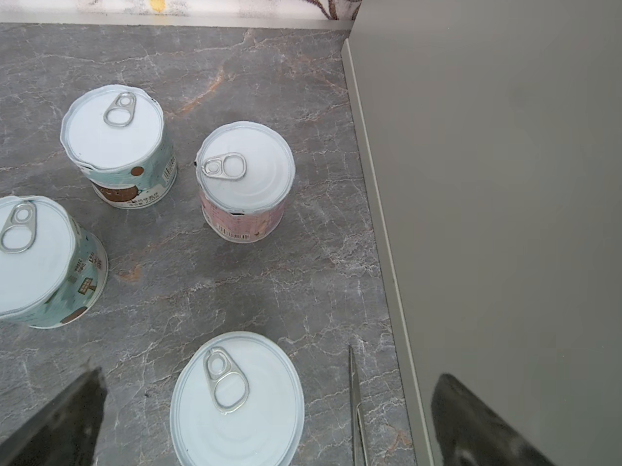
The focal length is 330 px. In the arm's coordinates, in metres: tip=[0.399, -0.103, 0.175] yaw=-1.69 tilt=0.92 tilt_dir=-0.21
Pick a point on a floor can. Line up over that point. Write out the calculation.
Floor can: at (236, 418)
Spot straight below the gripper: (242, 379)
Gap right in the image: about -0.003 m
Gap up in the image: about -0.018 m
Image right, in the arm's axes = (cos(yaw), sin(yaw)) = (cos(-1.69), sin(-1.69)) = (-0.119, -0.993)
Image up, in the arm's axes = (-sin(yaw), cos(yaw)) = (0.993, -0.119)
Move = gap right * image right + gap up * image up = -0.003 * (-0.119, -0.993) + (-0.018) * (0.993, -0.119) = (-0.018, 0.005) m
New position = tip + move = (0.399, -0.103) + (-0.018, 0.005) = (0.381, -0.098) m
Distance to move = sqrt((-0.018)^2 + 0.005^2) = 0.019 m
Lined up before the move (within 0.02 m)? 0.019 < 0.02, so yes
